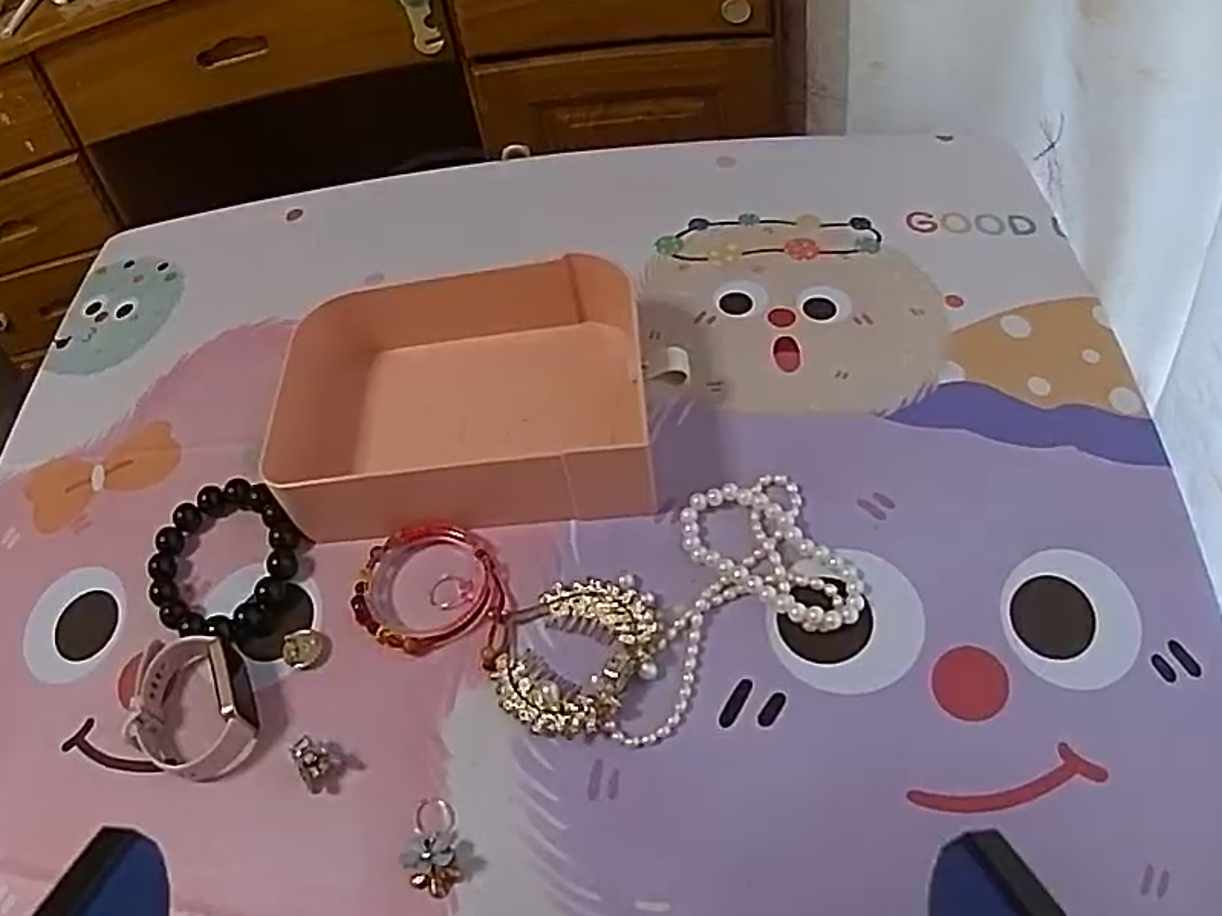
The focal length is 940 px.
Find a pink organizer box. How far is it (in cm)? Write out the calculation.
Pixel: (482, 401)
Edges: (270, 417), (643, 380)
Apparent size = √((643 - 270)² + (417 - 380)²) = 375 px
Real size ≈ 18.6 cm
Depth = focal length · real size / apparent size = 940 · 18.6 / 375 = 46.6 cm
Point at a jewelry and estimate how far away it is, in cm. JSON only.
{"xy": [236, 497], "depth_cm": 45.7}
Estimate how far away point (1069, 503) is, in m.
0.384
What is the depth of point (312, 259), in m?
0.568
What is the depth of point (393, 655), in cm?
40.3
